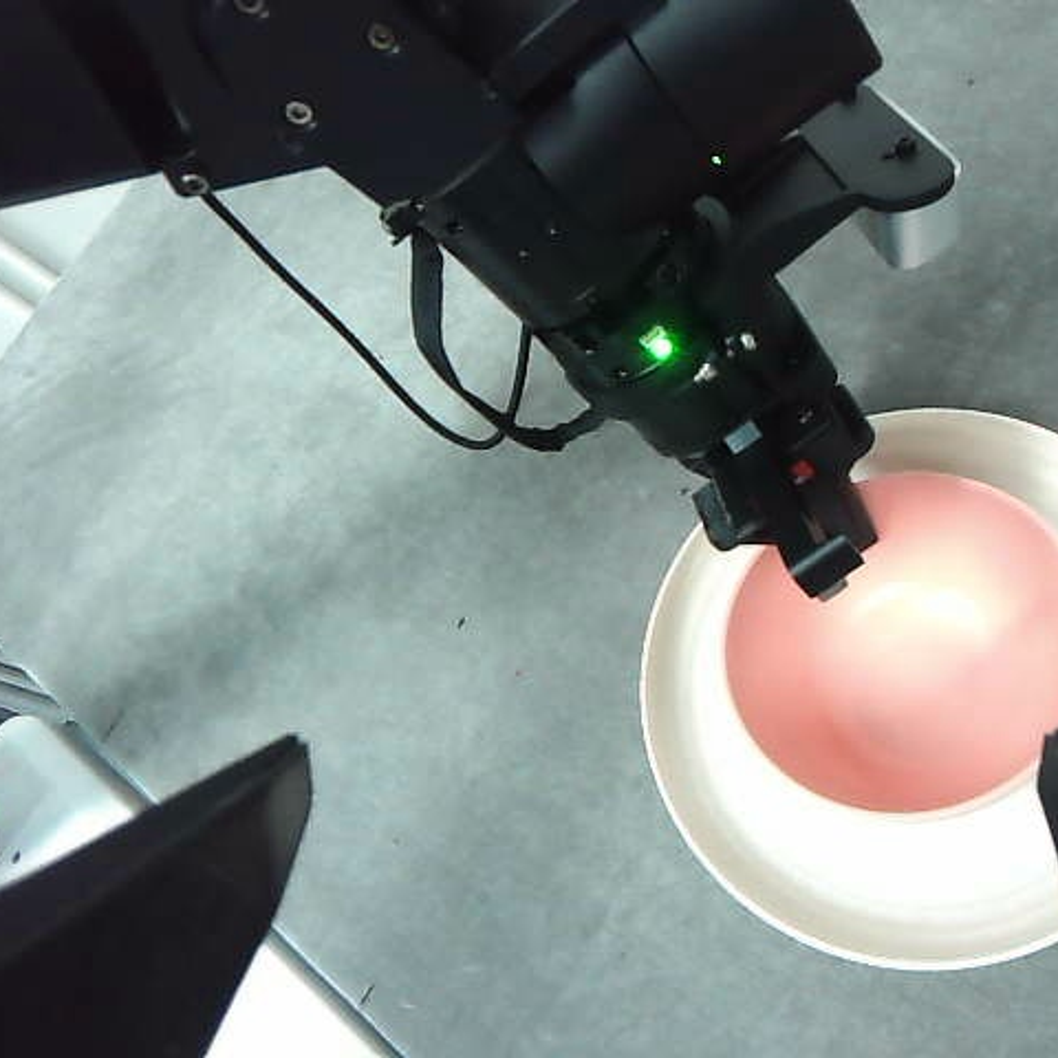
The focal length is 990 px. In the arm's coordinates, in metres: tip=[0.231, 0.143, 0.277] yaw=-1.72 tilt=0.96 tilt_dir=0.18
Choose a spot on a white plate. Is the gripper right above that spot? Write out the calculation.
White plate: pixel (944, 891)
Where the gripper would land: (1000, 975)
Gap right in the picture ≈ -0.013 m
Gap up in the picture ≈ 0.024 m
Picture right, in the arm's axes = (cos(yaw), sin(yaw)) = (cos(-1.72), sin(-1.72)) = (-0.149, -0.989)
Picture up, in the arm's axes = (-sin(yaw), cos(yaw)) = (0.989, -0.149)
Move = gap right × picture right + gap up × picture up = -0.013 × (-0.149, -0.989) + 0.024 × (0.989, -0.149) = (0.026, 0.009) m
Target = tip + move = (0.231, 0.143) + (0.026, 0.009) = (0.257, 0.152) m
Distance to move = √(0.026² + 0.009²) = 0.028 m
Lined up (within 0.02 m)? 0.028 ≥ 0.02, so no
